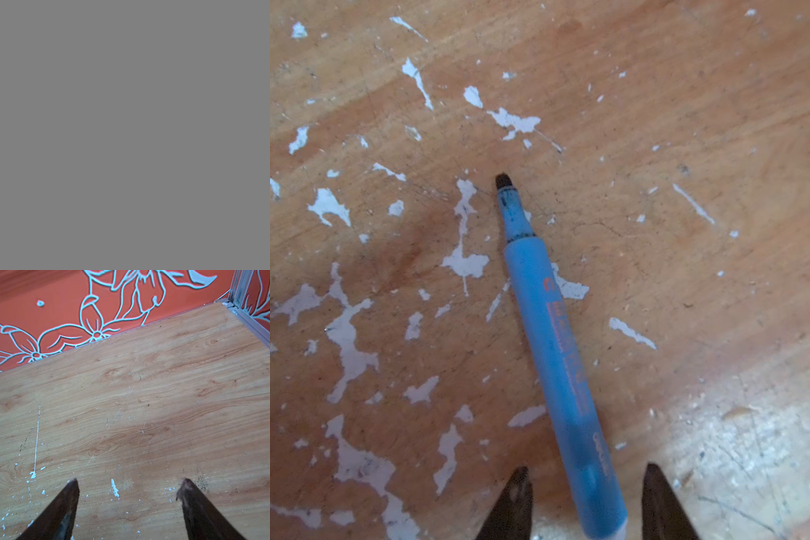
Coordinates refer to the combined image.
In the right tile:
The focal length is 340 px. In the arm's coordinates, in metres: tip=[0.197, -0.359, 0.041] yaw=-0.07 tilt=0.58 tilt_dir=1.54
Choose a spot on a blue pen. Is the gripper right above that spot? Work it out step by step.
Blue pen: pixel (553, 356)
Going straight down, the gripper lands at: (576, 467)
Offset right in the picture ≈ -0.007 m
Offset up in the picture ≈ 0.034 m
Picture right, in the arm's axes = (cos(yaw), sin(yaw)) = (cos(-0.07), sin(-0.07)) = (0.998, -0.070)
Picture up, in the arm's axes = (-sin(yaw), cos(yaw)) = (0.070, 0.998)
Move = offset right × picture right + offset up × picture up = -0.007 × (0.998, -0.070) + 0.034 × (0.070, 0.998) = (-0.005, 0.034) m
Target = tip + move = (0.197, -0.359) + (-0.005, 0.034) = (0.192, -0.325) m
Distance to move = √((-0.005)² + 0.034²) = 0.034 m
Lined up (within 0.02 m)? 0.034 ≥ 0.02, so no
